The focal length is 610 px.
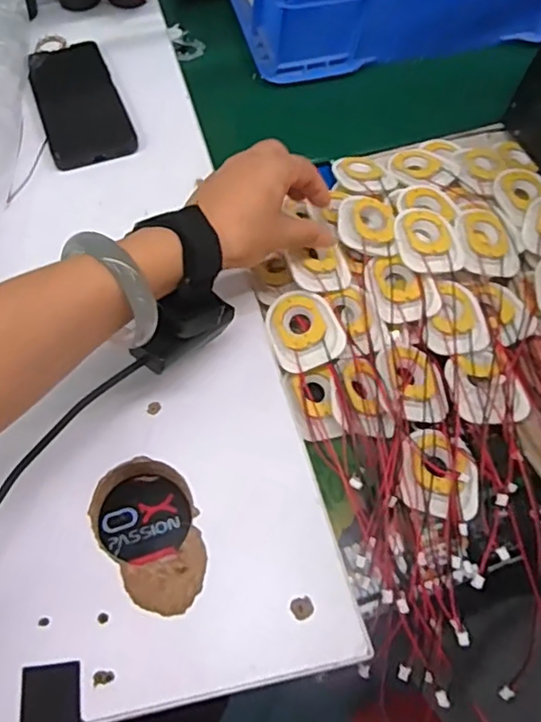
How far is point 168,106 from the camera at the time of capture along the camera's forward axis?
0.547 m

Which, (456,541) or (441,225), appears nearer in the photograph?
(456,541)

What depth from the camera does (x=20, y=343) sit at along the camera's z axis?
0.275 m

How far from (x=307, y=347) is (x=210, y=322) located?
0.087 meters

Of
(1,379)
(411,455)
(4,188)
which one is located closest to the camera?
(1,379)

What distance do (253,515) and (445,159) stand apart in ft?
1.191

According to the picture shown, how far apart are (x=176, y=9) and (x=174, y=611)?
719 millimetres

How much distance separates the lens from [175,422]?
15.89 inches

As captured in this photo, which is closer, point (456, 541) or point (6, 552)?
point (6, 552)

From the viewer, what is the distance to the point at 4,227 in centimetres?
46.0

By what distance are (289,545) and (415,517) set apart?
84 mm

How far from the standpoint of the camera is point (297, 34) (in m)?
0.590

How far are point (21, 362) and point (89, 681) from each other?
0.174 m

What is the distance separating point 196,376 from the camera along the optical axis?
42.2cm

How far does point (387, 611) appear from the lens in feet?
1.285

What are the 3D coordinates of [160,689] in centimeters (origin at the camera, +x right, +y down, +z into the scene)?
(-5.9, 16.8, 33.3)

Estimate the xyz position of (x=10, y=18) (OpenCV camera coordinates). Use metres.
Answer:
(-0.261, -0.345, 0.546)

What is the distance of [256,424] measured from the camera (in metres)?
0.410

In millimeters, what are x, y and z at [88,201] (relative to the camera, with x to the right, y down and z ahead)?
(-152, -133, 480)

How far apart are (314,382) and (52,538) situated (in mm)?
205

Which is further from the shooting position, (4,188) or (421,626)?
(4,188)

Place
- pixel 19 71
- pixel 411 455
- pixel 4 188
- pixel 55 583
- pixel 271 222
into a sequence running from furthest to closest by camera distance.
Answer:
pixel 19 71 > pixel 4 188 > pixel 411 455 > pixel 271 222 > pixel 55 583

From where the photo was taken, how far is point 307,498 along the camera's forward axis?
38.7 centimetres
